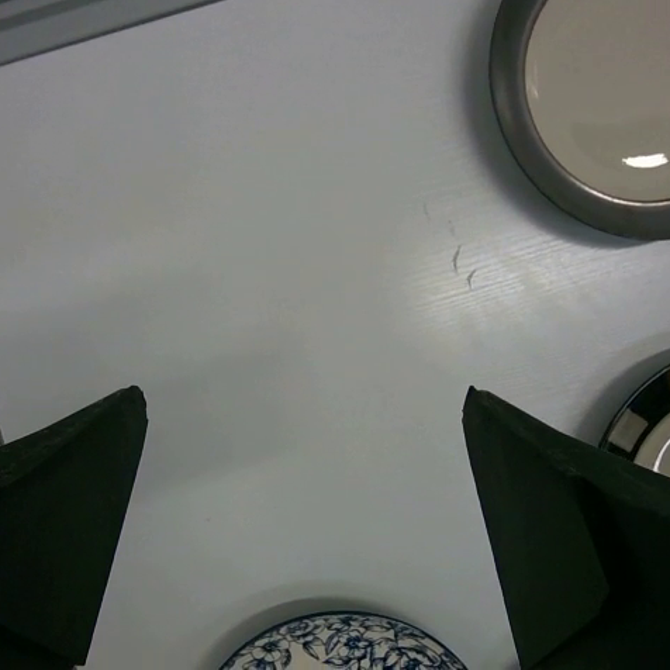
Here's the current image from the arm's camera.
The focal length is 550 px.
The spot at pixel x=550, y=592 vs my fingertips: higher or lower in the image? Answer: Lower.
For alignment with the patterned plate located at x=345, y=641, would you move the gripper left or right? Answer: Right.
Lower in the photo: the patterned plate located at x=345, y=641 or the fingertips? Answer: The patterned plate located at x=345, y=641.
